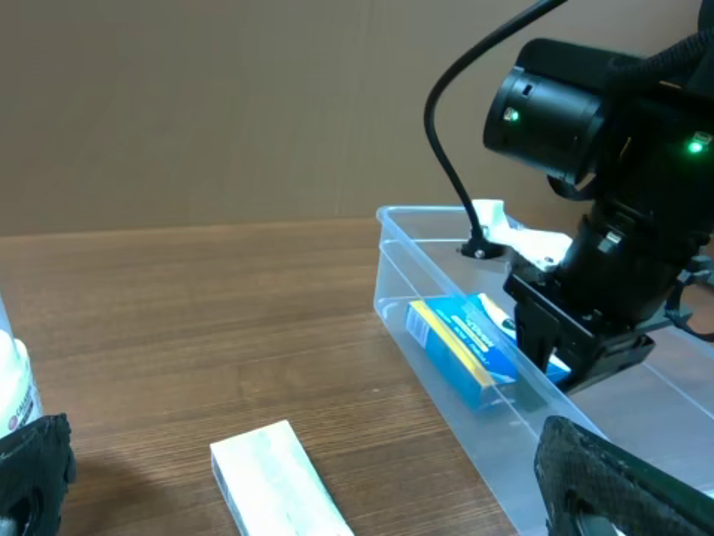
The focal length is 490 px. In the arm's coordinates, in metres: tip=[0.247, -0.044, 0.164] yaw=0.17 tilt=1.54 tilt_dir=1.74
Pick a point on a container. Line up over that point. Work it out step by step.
Container: at (684, 408)
Where the gripper would land: below the image
Error right in the image ≈ 0.252 m
Error up in the image ≈ 0.160 m
Image right, in the arm's axes = (cos(yaw), sin(yaw)) = (cos(0.17), sin(0.17)) = (0.986, 0.169)
Image up, in the arm's axes = (-sin(yaw), cos(yaw)) = (-0.169, 0.986)
Move = error right × image right + error up × image up = 0.252 × (0.986, 0.169) + 0.160 × (-0.169, 0.986) = (0.221, 0.200) m
Goal = tip + move = (0.247, -0.044) + (0.221, 0.200) = (0.468, 0.156) m
Length of the move = √(0.221² + 0.200²) = 0.298 m
Already lined up (within 0.02 m)? 0.298 ≥ 0.02, so no
